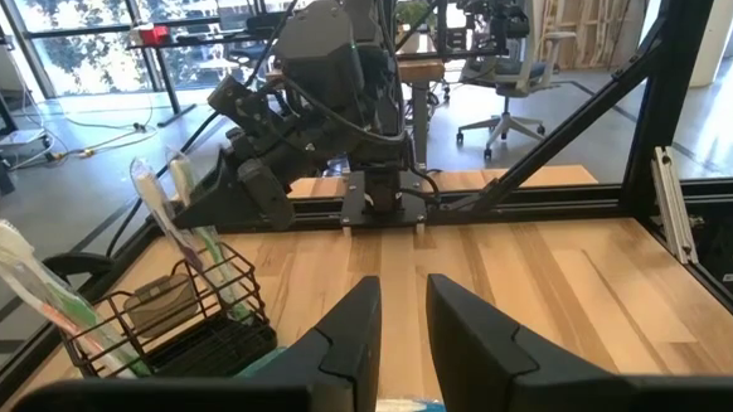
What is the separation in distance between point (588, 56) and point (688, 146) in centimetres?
184.3

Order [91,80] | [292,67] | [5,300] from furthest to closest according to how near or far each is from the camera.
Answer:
[91,80], [5,300], [292,67]

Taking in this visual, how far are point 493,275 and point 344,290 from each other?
0.182m

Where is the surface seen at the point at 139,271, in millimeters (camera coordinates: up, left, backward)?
(-90, 312, -557)

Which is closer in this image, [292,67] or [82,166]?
[292,67]

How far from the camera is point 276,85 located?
33.8 centimetres

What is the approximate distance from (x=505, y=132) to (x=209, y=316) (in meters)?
2.956

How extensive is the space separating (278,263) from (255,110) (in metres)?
0.263

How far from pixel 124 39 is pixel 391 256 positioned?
184.76 inches

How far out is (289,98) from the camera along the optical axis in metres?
0.349

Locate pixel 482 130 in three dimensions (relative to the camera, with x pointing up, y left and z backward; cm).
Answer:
(59.6, -92.1, -322.4)

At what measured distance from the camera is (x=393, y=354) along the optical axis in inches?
15.85

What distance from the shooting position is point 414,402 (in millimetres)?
350

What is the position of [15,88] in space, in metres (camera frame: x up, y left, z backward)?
(1.061, 3.181, -3.696)

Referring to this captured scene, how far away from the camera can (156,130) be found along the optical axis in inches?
152.90

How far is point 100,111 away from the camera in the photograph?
430.7 centimetres

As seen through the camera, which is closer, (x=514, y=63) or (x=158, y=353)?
(x=158, y=353)

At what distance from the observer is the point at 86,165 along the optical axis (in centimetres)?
323.2

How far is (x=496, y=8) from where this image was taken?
1.701 meters

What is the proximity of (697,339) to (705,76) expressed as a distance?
164.04 inches

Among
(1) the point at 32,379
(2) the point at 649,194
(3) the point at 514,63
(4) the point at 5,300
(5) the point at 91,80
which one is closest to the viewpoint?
(1) the point at 32,379

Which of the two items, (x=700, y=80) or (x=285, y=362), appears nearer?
(x=285, y=362)

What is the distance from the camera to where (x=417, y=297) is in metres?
0.472
